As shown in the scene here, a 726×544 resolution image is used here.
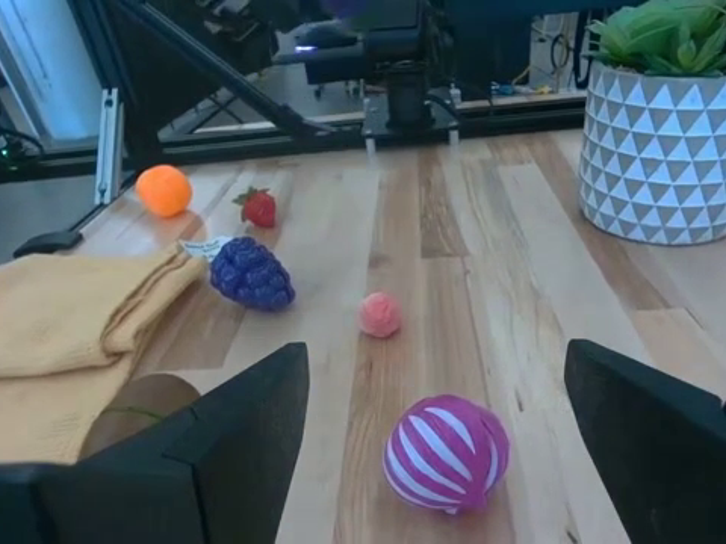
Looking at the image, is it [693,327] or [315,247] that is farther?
[315,247]

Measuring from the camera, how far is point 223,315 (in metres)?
0.370

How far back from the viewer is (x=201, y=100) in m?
0.718

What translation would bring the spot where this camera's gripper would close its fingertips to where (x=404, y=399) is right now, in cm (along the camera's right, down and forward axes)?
(0.7, 5.2, 16.8)

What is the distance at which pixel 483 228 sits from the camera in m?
0.427

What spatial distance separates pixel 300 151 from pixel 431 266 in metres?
0.347

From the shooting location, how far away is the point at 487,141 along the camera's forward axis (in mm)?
619

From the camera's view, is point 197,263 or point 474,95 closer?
point 197,263

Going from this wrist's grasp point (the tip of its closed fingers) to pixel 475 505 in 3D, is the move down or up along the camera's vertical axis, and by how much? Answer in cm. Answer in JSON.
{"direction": "down", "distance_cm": 7.7}

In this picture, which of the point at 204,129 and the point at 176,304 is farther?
the point at 204,129

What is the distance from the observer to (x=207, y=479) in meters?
0.062

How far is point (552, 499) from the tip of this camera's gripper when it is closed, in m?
0.150

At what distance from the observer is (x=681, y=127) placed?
31.6 centimetres

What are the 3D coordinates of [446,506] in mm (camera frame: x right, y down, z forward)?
(35, 97, 200)

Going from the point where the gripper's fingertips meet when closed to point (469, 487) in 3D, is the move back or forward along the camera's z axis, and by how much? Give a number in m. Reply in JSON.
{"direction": "forward", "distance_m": 0.086}

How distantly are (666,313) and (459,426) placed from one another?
193 mm

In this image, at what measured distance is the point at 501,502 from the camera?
0.710 feet

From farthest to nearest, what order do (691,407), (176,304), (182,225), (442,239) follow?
(182,225)
(442,239)
(176,304)
(691,407)

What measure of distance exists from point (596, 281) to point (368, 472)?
8.39 inches

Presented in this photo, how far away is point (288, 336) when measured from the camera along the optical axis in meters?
0.338

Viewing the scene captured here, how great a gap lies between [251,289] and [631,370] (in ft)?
0.961

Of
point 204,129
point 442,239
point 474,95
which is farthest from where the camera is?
point 204,129

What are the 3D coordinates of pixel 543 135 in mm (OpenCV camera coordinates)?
(228, -172, 608)

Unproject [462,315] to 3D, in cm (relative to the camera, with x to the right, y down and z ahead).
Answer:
(6.7, 2.9, 33.1)

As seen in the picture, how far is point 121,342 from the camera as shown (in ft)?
1.045

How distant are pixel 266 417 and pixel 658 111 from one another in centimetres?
34.6

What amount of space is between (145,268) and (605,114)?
36.9cm
